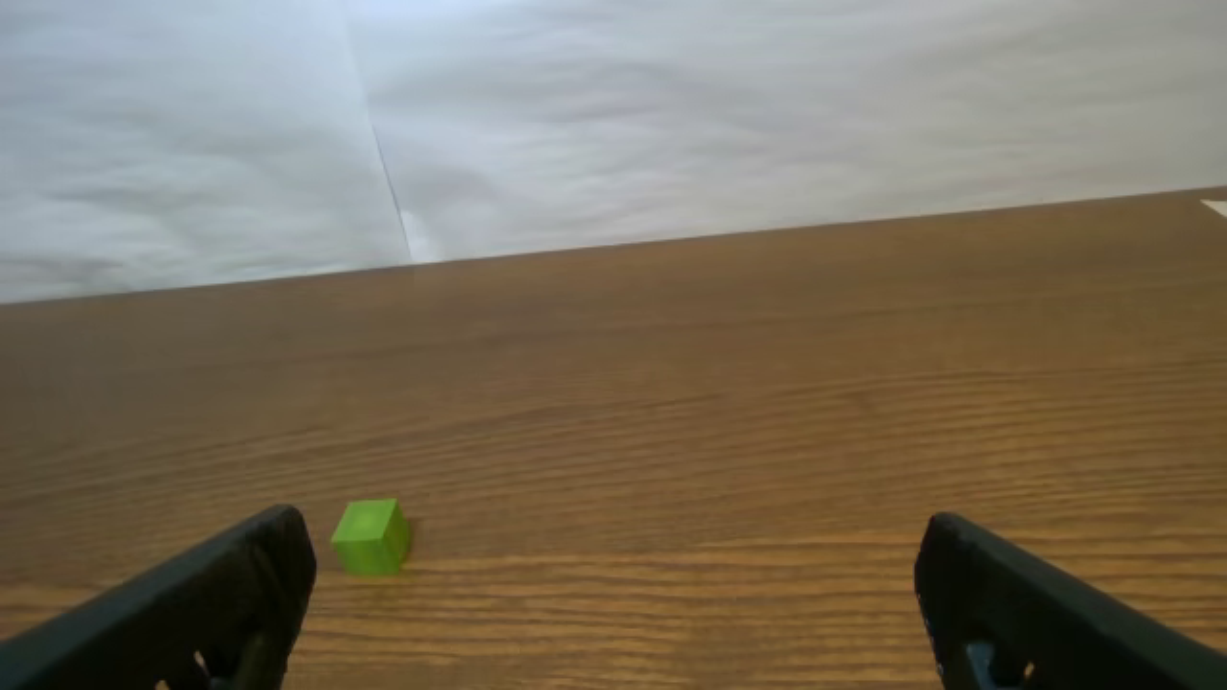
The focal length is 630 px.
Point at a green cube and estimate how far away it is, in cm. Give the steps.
Position in the image: (370, 533)
Edge pixels: (332, 536), (411, 536)
Span in the image = 411 - 332 = 79 px
Physical span ≈ 3.9 cm
Depth = focal length × physical span / span in the image = 630 × 3.9 / 79 = 31.1 cm
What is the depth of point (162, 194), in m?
0.628
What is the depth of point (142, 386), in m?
0.511
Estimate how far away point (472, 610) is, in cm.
29.6
